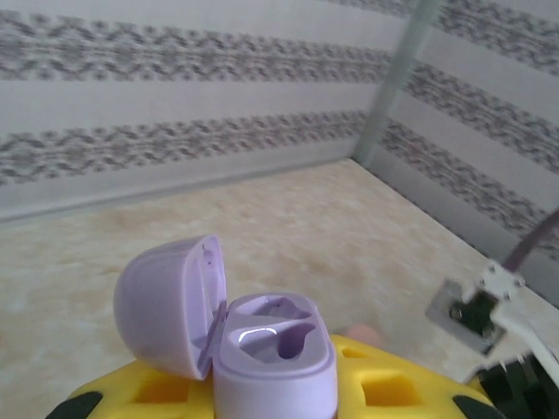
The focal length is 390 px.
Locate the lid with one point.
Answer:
(168, 303)

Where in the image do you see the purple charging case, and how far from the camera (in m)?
[274, 367], 0.058 m

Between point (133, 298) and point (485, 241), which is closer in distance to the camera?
point (133, 298)

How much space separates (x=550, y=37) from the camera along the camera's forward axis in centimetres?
63.0

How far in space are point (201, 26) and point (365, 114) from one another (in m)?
0.484

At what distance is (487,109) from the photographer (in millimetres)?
724

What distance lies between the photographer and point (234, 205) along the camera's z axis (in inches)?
24.58

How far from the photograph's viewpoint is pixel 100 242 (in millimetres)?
483

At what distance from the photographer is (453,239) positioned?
0.729m

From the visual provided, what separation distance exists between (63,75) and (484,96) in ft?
2.286

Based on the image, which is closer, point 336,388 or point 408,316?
point 336,388

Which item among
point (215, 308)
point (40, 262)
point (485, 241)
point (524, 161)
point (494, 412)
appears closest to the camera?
point (494, 412)

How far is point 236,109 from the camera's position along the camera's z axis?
0.635 meters

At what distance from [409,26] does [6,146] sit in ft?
2.420

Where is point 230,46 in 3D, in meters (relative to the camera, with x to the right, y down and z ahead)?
(-0.071, -0.236, 0.555)

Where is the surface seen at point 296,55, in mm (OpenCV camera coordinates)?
(29, -259, 646)

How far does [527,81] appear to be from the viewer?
2.187 feet

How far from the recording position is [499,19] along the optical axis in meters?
0.678

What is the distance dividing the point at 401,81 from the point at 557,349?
571 millimetres
